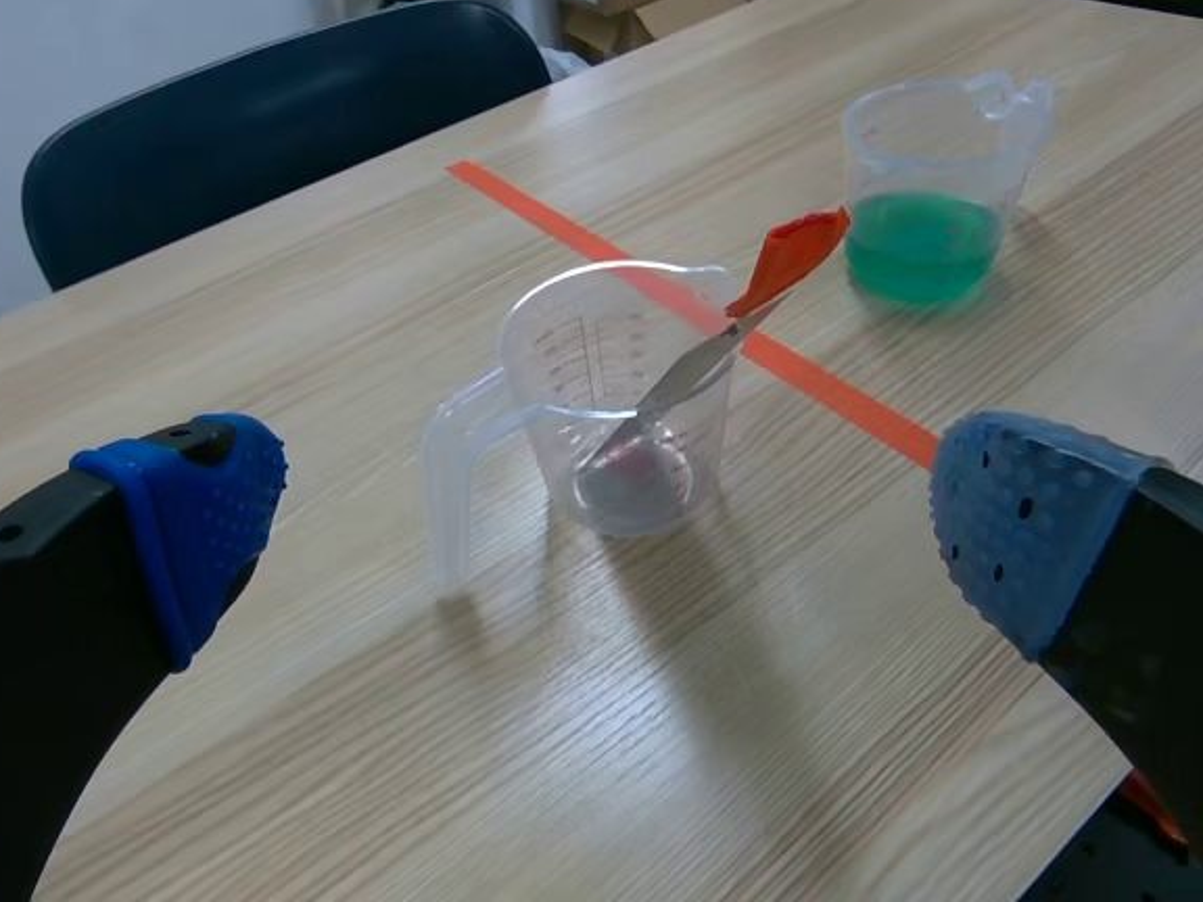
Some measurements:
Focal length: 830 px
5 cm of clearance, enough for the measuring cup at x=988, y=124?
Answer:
no
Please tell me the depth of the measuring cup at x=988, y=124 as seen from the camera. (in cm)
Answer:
roughly 42.1 cm
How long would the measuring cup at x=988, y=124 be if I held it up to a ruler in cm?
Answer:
roughly 11.5 cm
